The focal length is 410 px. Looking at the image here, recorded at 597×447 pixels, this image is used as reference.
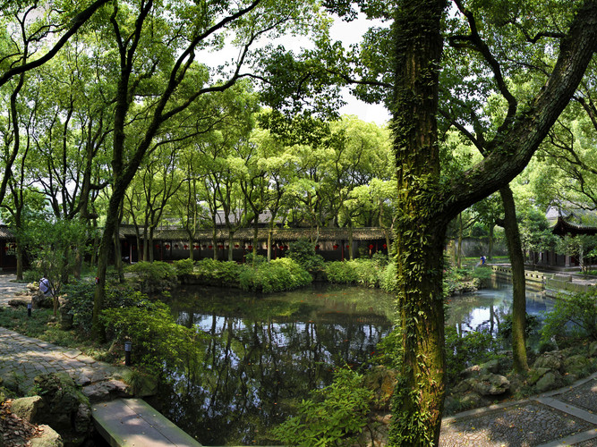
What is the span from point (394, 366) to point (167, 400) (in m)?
4.09

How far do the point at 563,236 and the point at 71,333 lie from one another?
86.7ft

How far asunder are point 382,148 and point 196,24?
14.9 meters

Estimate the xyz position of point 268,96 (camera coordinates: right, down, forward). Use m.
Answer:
(-0.51, -2.21, 7.07)

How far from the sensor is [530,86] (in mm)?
11164

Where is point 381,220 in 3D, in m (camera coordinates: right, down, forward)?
(4.31, -0.16, 20.81)

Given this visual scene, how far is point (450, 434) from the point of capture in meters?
4.90

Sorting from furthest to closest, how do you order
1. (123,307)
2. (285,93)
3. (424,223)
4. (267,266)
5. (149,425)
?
(267,266) > (123,307) > (285,93) > (149,425) > (424,223)

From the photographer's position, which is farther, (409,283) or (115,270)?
(115,270)

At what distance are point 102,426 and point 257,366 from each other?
4230mm

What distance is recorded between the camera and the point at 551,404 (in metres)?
5.47

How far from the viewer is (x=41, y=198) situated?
740 inches

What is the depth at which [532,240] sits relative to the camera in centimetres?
2480

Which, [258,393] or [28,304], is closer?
[258,393]

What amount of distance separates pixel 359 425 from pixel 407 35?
386cm

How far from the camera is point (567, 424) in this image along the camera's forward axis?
4.90 meters

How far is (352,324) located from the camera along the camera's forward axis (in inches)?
506

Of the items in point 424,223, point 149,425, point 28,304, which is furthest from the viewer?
point 28,304

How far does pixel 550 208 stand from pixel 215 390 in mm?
28375

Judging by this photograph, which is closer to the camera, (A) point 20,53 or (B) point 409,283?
(B) point 409,283

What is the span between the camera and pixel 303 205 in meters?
25.4

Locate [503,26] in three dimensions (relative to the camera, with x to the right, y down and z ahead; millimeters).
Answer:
(3686, -3546, 7176)

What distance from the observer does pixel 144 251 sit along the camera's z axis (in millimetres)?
24615
